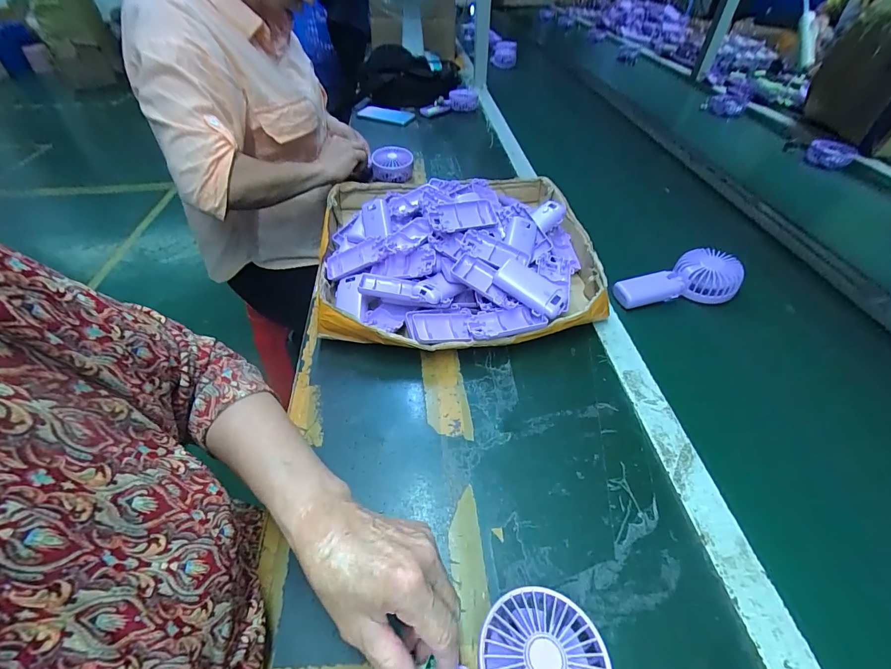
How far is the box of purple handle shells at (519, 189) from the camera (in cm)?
58.3
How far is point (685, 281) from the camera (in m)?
0.53
